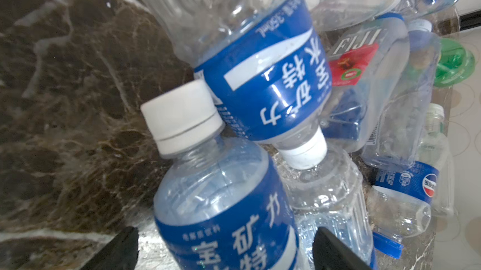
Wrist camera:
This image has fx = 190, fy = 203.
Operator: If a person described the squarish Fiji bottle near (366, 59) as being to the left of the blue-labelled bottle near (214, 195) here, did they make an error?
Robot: yes
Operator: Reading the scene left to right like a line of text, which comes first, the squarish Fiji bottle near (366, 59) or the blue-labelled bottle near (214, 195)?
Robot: the blue-labelled bottle
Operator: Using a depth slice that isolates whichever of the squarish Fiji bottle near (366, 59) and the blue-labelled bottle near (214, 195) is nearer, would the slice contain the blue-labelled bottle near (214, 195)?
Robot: yes
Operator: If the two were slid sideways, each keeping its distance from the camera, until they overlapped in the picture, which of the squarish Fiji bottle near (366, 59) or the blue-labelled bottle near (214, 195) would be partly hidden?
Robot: the squarish Fiji bottle
